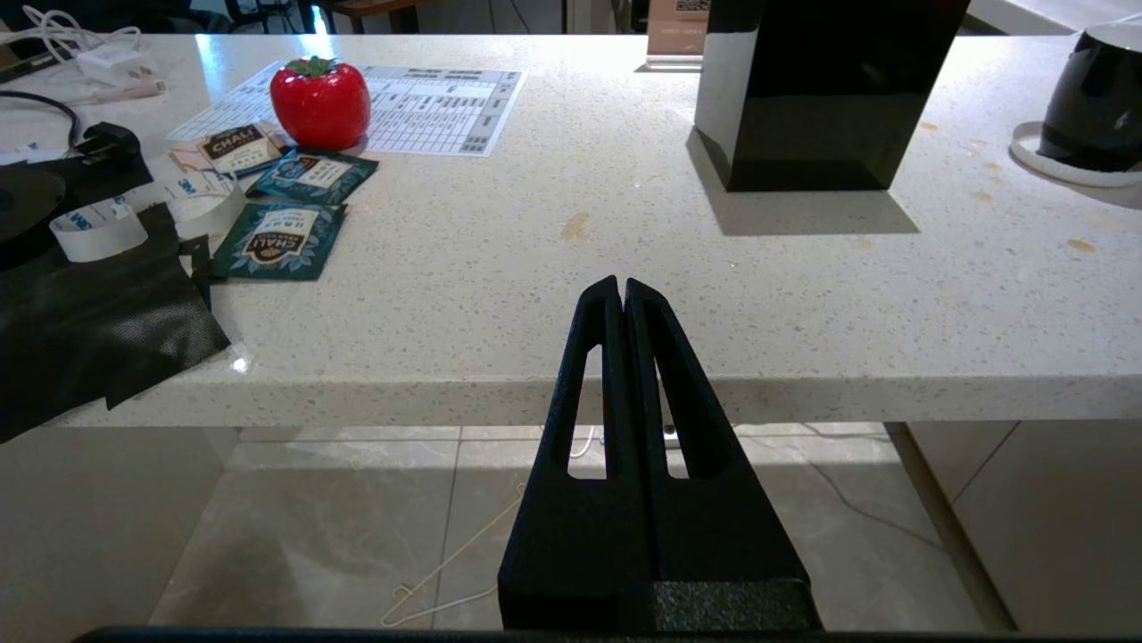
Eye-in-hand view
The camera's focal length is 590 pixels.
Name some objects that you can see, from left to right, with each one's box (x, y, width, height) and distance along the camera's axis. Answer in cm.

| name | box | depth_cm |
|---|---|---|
| black fabric | [0, 205, 229, 237] | 33.0 |
| white tape roll | [49, 200, 98, 63] | 38.0 |
| white charger | [75, 44, 83, 43] | 62.2 |
| white tape roll | [163, 172, 82, 69] | 43.1 |
| green tea bag packet | [211, 203, 135, 77] | 39.6 |
| green tea bag packet | [247, 148, 132, 57] | 46.1 |
| red tomato | [269, 56, 101, 94] | 47.7 |
| black box | [695, 0, 275, 191] | 40.8 |
| white tape roll | [1009, 121, 133, 67] | 52.5 |
| black mug | [1039, 22, 103, 149] | 45.8 |

